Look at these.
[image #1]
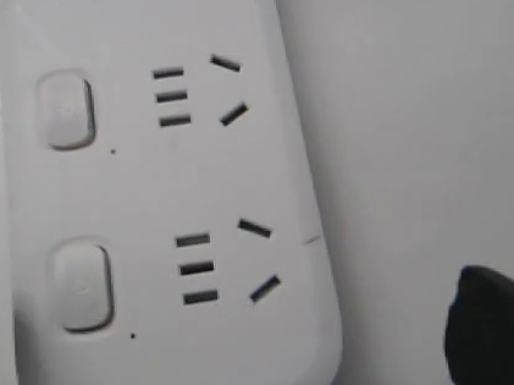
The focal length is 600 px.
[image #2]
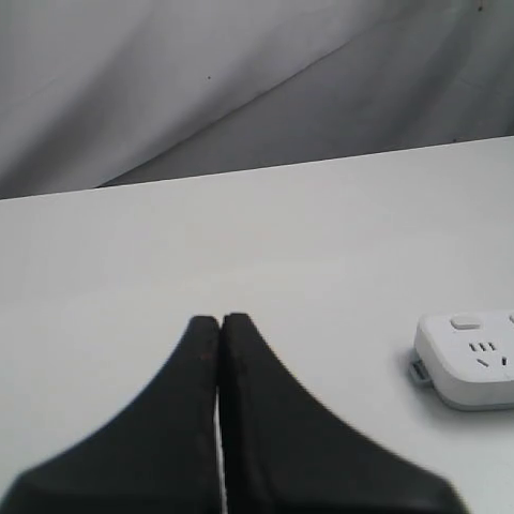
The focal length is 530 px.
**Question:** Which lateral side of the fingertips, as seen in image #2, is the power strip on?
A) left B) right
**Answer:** B) right

